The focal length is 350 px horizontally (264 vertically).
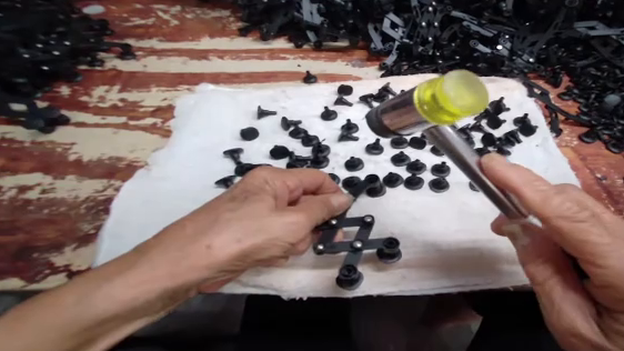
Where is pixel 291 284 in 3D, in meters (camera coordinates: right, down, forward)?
(-0.010, 0.093, 0.246)

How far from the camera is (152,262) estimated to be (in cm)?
17.2

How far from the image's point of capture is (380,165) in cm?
27.8

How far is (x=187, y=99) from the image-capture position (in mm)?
371

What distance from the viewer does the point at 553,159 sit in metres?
0.25

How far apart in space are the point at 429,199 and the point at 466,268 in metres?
0.07

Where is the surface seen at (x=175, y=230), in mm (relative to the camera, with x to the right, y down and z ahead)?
(-59, 31, 180)

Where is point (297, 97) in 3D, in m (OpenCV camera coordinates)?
(-0.013, -0.101, 0.340)

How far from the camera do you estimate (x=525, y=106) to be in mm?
288

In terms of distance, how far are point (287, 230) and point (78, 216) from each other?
21.4cm

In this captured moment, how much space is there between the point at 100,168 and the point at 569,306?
1.197 feet

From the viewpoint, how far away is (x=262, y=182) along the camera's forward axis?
20.6 centimetres

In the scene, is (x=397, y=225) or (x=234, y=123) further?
(x=234, y=123)

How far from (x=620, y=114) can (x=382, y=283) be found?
31.2cm

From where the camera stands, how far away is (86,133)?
0.38 meters

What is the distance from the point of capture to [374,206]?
0.26m

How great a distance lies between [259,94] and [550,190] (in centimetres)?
29.6

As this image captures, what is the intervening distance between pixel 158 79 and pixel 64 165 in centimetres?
14.7

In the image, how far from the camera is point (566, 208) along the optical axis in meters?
0.12
